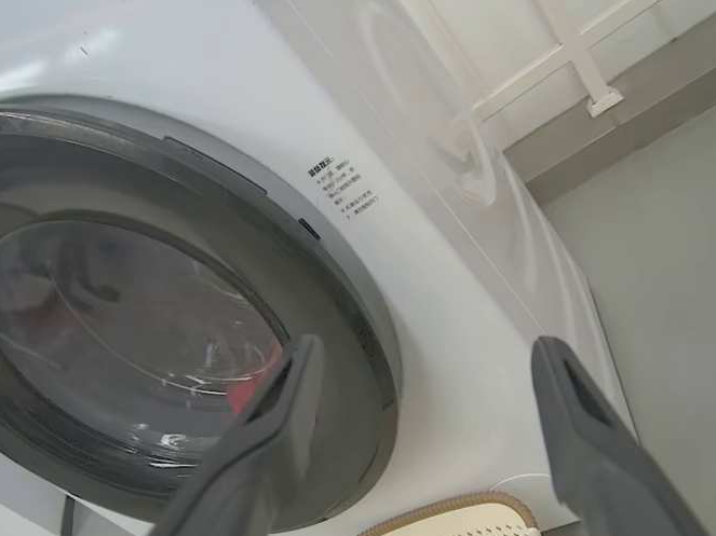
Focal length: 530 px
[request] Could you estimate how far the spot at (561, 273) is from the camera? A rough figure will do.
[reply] About 731 millimetres.
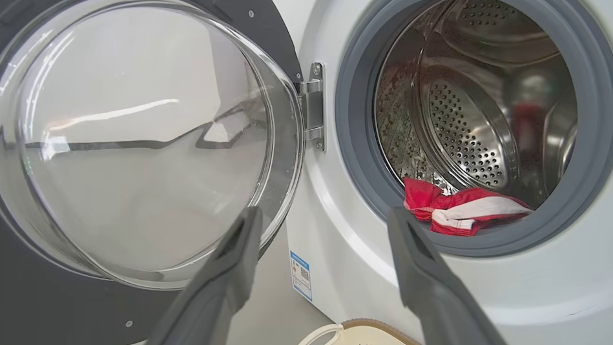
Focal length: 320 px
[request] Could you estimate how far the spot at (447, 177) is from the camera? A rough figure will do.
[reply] About 775 millimetres.
